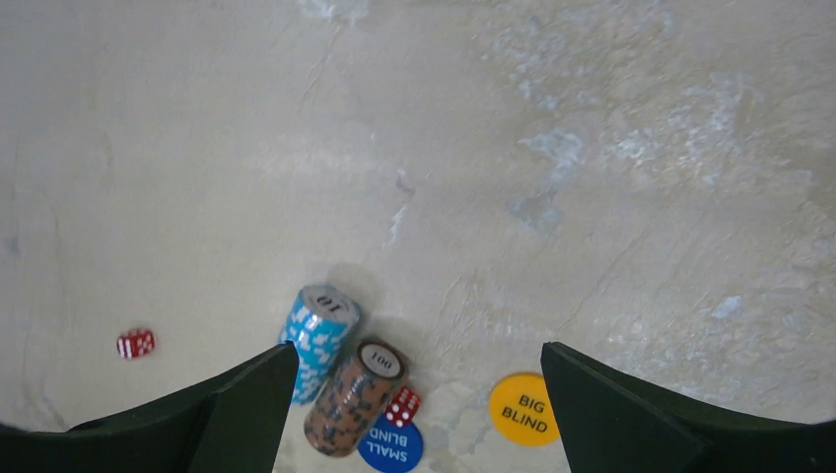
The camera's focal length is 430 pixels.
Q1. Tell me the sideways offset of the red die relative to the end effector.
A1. left by 1cm

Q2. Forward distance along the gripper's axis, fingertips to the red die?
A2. 5cm

